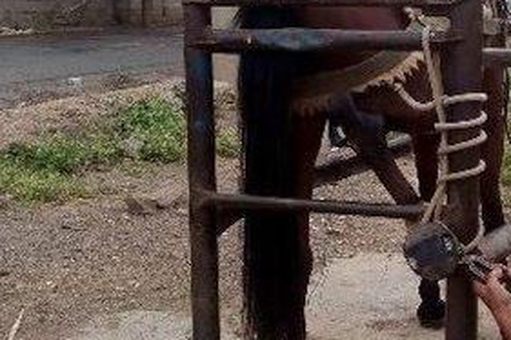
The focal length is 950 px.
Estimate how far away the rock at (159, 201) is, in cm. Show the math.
Edge pixels: (125, 206), (187, 199)
Physical span ~ 37.8 cm
Span in pixels = sqrt((187 - 125)**2 + (206 - 199)**2) = 62 px
Distance from the camera = focal length * physical span / span in pixels = 950 * 37.8 / 62 = 579.2 cm
